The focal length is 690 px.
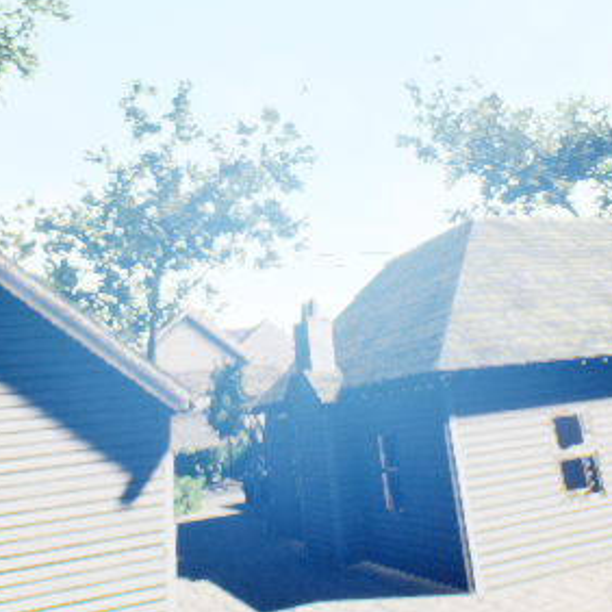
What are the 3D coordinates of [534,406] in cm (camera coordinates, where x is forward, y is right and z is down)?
(1334, 426, 176)

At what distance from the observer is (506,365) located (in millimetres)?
13016

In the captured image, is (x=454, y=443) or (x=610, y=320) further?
(x=610, y=320)

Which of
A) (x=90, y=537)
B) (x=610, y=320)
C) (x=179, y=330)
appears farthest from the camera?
(x=179, y=330)

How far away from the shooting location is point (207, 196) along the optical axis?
28909 millimetres

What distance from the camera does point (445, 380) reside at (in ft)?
40.3

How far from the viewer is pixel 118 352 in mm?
10304

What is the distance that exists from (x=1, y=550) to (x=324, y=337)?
871 centimetres

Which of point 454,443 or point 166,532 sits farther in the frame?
point 454,443

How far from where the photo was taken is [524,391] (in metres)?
13.3

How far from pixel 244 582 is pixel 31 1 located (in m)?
22.3

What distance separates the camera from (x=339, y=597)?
13.1m

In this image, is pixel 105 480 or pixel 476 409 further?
pixel 476 409

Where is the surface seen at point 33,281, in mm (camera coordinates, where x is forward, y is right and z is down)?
(9953, -3782, -417)

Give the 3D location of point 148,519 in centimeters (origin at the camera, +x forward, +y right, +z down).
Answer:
(1063, -218, 286)

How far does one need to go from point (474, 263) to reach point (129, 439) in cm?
955

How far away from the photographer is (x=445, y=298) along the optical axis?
15514 millimetres

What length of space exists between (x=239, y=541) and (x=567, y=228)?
12811 millimetres

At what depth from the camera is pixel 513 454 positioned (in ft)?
42.6

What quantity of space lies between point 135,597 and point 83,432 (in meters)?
2.27

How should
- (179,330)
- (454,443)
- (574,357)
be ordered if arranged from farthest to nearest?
(179,330), (574,357), (454,443)

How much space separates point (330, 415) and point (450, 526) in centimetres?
414

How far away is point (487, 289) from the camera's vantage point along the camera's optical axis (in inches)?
618
